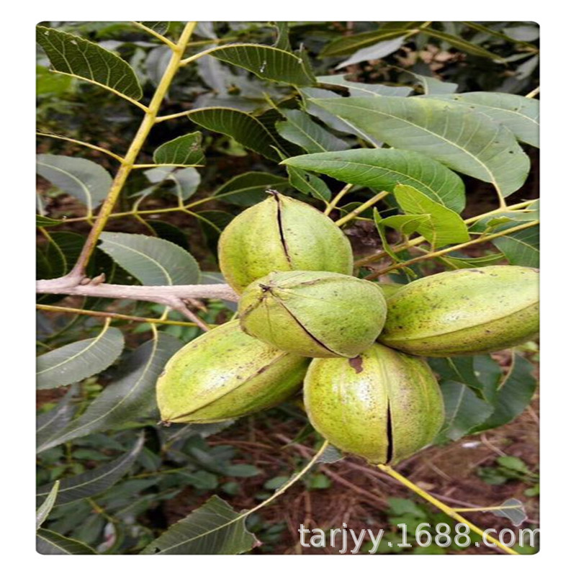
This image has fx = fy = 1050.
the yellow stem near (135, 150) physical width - 0.3 centimetres
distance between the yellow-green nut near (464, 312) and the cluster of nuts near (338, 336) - 3.9 centimetres
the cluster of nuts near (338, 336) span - 10.4 centimetres
